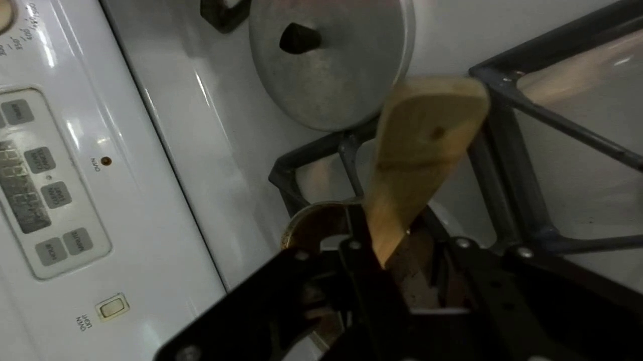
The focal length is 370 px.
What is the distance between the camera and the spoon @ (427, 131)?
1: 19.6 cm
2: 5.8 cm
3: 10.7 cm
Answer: 3
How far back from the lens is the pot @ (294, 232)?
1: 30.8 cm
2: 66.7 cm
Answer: 1
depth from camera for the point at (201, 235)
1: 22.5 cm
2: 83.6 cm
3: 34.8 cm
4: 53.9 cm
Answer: 3
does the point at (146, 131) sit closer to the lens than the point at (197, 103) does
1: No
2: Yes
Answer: 2
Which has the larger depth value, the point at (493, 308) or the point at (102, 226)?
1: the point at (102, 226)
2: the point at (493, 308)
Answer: 1
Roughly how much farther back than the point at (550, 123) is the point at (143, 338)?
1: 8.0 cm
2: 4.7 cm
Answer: 1
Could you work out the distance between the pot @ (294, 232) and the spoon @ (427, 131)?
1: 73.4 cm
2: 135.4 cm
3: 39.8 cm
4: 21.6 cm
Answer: 4
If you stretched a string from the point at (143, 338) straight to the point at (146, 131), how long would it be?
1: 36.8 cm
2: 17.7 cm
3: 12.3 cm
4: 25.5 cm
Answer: 2
